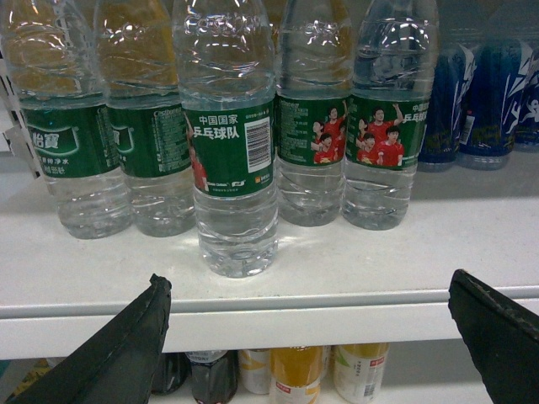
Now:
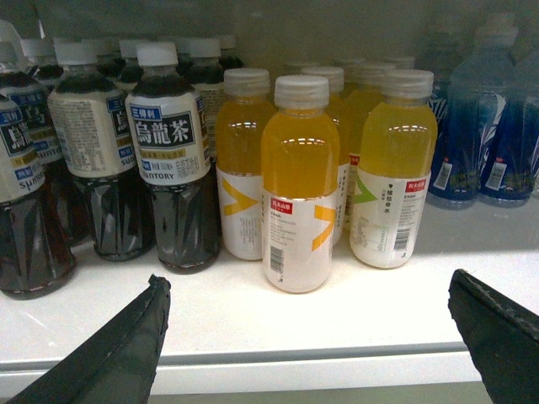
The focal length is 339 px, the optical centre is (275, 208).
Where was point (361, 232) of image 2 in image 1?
[342, 382]
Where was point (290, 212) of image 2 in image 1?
[289, 391]
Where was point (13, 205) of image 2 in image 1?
hidden
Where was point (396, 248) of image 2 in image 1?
[367, 395]
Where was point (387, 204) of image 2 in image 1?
[360, 371]
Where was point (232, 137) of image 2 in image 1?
hidden
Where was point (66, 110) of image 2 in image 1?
hidden
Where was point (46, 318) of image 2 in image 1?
out of view
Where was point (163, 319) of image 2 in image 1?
on the gripper
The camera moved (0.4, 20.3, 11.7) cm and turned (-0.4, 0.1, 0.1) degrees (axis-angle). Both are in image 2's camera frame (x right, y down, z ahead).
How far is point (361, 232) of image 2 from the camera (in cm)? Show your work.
Same point in image 1: (342, 382)
Lens distortion: small
With the camera's turn undone = (342, 382) rotated by (0.4, -0.1, -0.1) degrees = (341, 379)
Parallax in y = 379 − 232 = 147 px
Pixels from centre = 379 − 208 = 171 px
Depth = (focal length × move down − pixels from centre × move ahead) ÷ parallax = (339 × 20.3 − 171 × 11.7) ÷ 147 = (6881.7 − 2000.7) ÷ 147 = 4881 ÷ 147 = 33.2 cm
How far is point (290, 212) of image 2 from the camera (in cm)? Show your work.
Same point in image 1: (289, 391)
Lens distortion: small
With the camera's turn undone = (289, 391) rotated by (0.4, -0.1, -0.1) degrees = (289, 388)
Parallax in y = 388 − 212 = 176 px
Pixels from centre = 388 − 208 = 180 px
Depth = (focal length × move down − pixels from centre × move ahead) ÷ parallax = (339 × 20.3 − 180 × 11.7) ÷ 176 = (6881.7 − 2106) ÷ 176 = 4775.7 ÷ 176 = 27.1 cm
